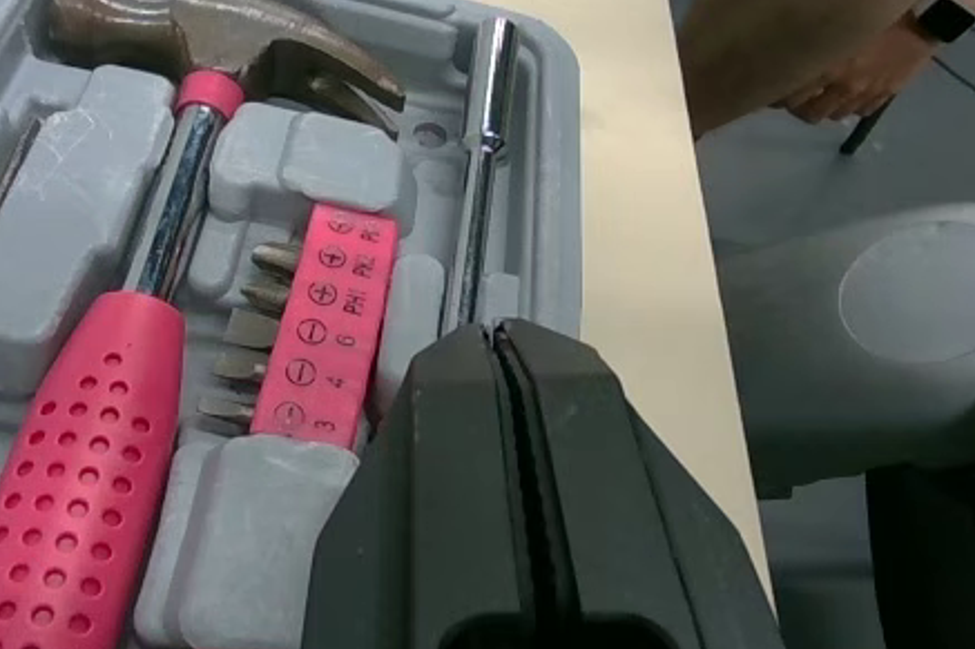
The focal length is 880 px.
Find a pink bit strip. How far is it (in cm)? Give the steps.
Pixel: (313, 322)
Opposite edges: (281, 315), (377, 339)
Size in the image = √((377 − 281)² + (339 − 315)²) = 99 px
Real size ≈ 1.6 cm
Depth = focal length × real size ÷ size in the image = 880 × 1.6 ÷ 99 = 14.2 cm
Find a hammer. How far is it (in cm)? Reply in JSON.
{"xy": [219, 25], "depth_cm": 17.4}
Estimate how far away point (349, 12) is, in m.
0.19
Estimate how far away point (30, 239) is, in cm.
14.2
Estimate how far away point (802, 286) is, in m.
0.32
